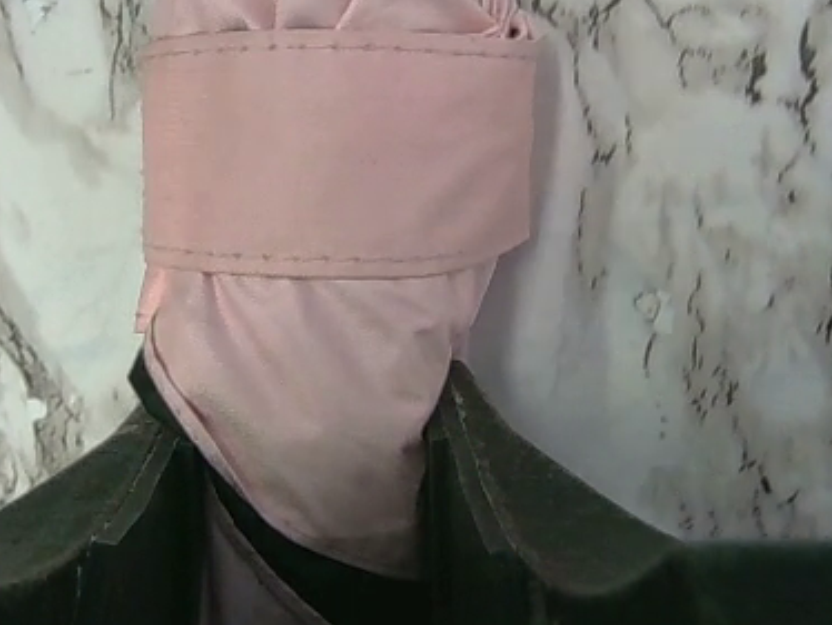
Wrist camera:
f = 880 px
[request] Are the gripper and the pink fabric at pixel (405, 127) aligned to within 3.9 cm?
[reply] Nope
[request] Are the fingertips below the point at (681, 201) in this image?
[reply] Yep
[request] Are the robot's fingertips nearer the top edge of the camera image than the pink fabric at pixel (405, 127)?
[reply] Nope
